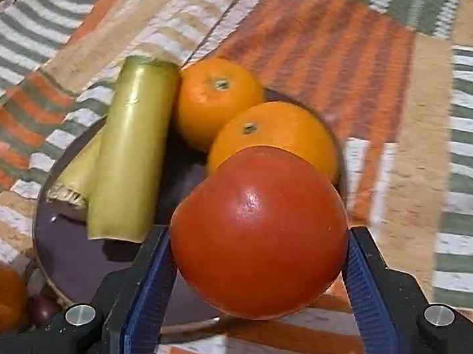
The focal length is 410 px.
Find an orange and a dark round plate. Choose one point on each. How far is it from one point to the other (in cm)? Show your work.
Orange: at (291, 128), depth ~ 19.6 cm
Dark round plate: at (74, 262), depth ~ 21.1 cm
Gap in the image plane ~ 14.2 cm
Depth gap = 21.1 - 19.6 = 1.5 cm
Distance = sqrt(gap in the image plane**2 + depth gap**2) = sqrt(14.2**2 + 1.5**2) = 14.3 cm
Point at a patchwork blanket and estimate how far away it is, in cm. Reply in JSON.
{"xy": [391, 2], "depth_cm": 37.3}
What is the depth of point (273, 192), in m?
0.099
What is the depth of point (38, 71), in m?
0.348
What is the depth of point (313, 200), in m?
0.102
